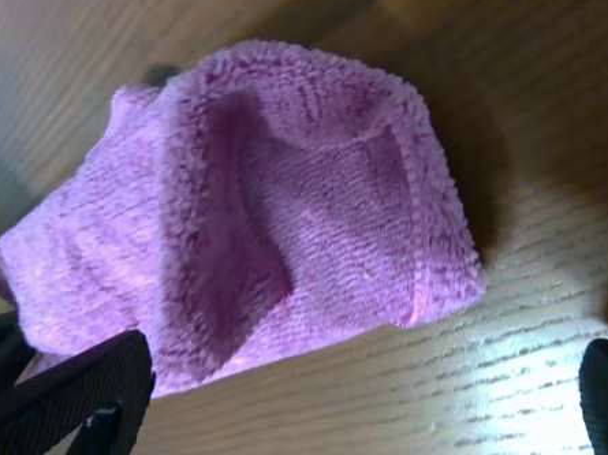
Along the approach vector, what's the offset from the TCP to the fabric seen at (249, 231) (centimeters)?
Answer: About 4.2 centimeters along the axis.
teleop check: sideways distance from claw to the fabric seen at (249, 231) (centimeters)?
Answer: That's 3.3 centimeters left.
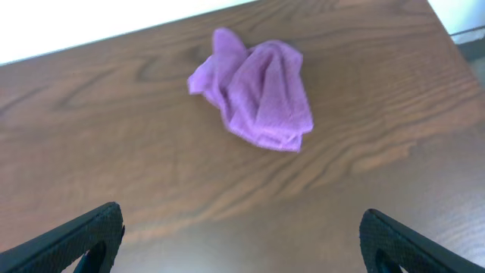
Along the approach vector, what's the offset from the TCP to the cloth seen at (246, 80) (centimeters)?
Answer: About 27.6 centimeters along the axis.
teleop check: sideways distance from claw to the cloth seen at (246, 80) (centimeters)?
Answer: That's 0.7 centimeters right.
